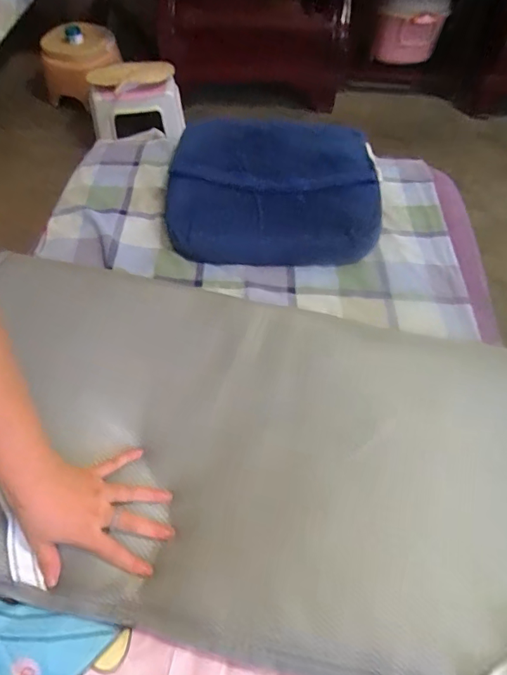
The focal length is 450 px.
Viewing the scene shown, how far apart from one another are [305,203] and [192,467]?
0.481 meters

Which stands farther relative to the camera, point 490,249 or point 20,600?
point 490,249

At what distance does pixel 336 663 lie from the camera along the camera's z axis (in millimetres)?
453

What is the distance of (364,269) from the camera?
0.775m

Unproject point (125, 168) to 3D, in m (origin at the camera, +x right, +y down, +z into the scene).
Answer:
(-0.265, -0.350, 0.887)

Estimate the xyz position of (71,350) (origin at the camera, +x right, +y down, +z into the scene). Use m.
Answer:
(-0.249, 0.016, 0.605)

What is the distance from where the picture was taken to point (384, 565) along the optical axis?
505 mm

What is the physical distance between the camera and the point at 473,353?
615 mm

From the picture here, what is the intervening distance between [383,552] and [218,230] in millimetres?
538

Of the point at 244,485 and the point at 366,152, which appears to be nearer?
the point at 244,485

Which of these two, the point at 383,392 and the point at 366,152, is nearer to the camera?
the point at 383,392

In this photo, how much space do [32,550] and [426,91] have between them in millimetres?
2006

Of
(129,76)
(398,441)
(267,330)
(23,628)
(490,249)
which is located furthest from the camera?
(129,76)

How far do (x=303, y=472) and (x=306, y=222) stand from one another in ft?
1.391

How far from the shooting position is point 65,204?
82.3 cm

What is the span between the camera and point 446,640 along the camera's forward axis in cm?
45.5

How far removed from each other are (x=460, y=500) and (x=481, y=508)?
0.022 metres

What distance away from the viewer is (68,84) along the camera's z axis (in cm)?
154.2

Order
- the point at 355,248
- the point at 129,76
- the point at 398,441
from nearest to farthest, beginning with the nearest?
the point at 398,441 → the point at 355,248 → the point at 129,76

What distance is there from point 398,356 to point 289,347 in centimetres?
14.5

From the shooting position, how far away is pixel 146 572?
501 millimetres

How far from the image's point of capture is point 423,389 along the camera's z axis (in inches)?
23.17

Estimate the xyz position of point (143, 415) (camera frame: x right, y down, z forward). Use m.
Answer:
(-0.143, 0.098, 0.583)
